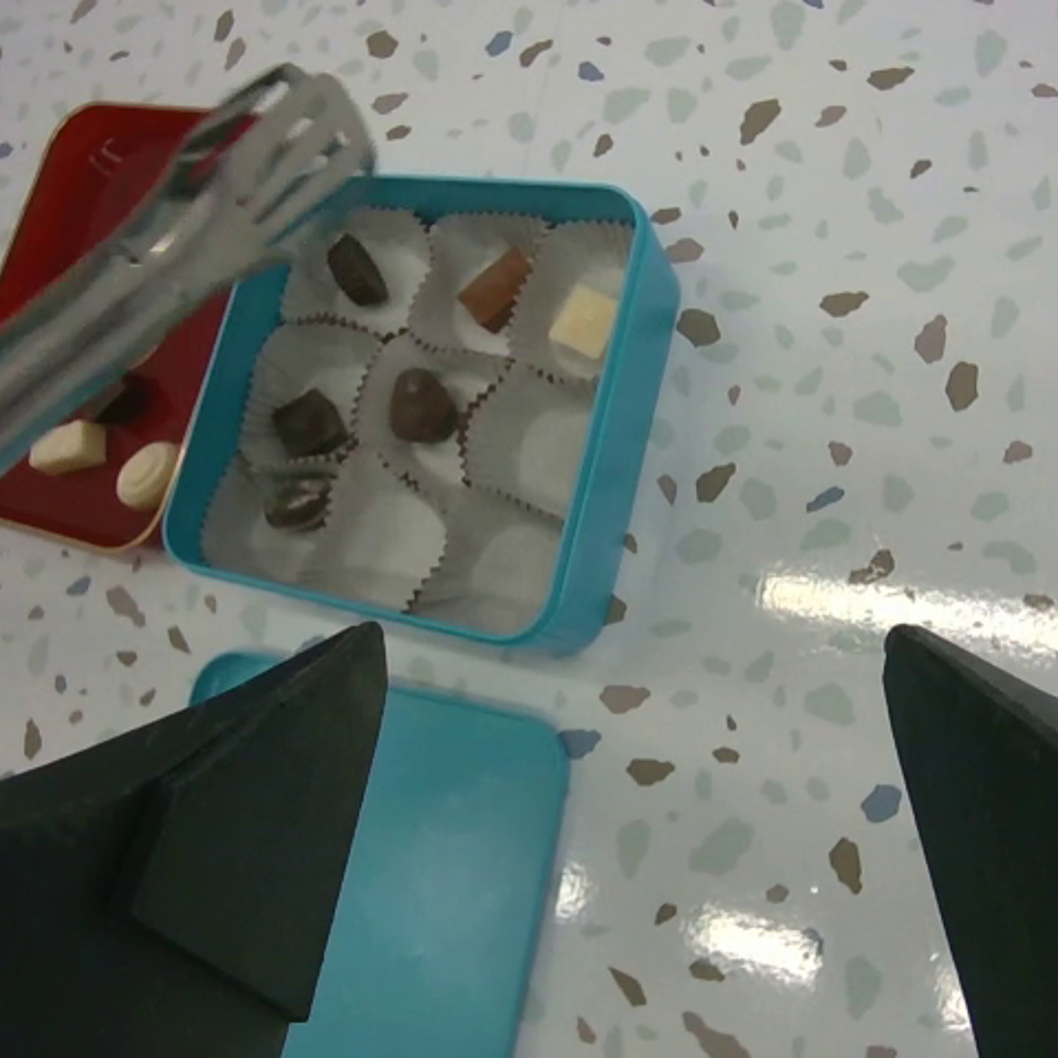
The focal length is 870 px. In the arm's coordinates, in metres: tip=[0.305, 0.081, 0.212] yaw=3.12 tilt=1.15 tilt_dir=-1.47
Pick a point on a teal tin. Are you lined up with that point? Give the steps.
Teal tin: at (567, 622)
Spot straight below the gripper: (782, 715)
Gap right in the image ≈ -0.074 m
Gap up in the image ≈ 0.033 m
Image right, in the arm's axes = (cos(yaw), sin(yaw)) = (cos(3.12), sin(3.12)) = (-1.000, 0.022)
Image up, in the arm's axes = (-sin(yaw), cos(yaw)) = (-0.022, -1.000)
Move = gap right × image right + gap up × image up = -0.074 × (-1.000, 0.022) + 0.033 × (-0.022, -1.000) = (0.073, -0.035) m
New position = tip + move = (0.305, 0.081) + (0.073, -0.035) = (0.378, 0.046) m
Length of the move = √(0.073² + (-0.035)²) = 0.081 m
Lined up (within 0.02 m)? 0.081 ≥ 0.02, so no
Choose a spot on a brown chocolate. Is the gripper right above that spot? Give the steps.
Brown chocolate: at (488, 296)
Spot straight below the gripper: (782, 715)
Gap right in the image ≈ -0.120 m
Gap up in the image ≈ 0.185 m
Image right, in the arm's axes = (cos(yaw), sin(yaw)) = (cos(3.12), sin(3.12)) = (-1.000, 0.022)
Image up, in the arm's axes = (-sin(yaw), cos(yaw)) = (-0.022, -1.000)
Move = gap right × image right + gap up × image up = -0.120 × (-1.000, 0.022) + 0.185 × (-0.022, -1.000) = (0.116, -0.188) m
New position = tip + move = (0.305, 0.081) + (0.116, -0.188) = (0.421, -0.107) m
Length of the move = √(0.116² + (-0.188)²) = 0.221 m
Lined up (within 0.02 m)? 0.221 ≥ 0.02, so no
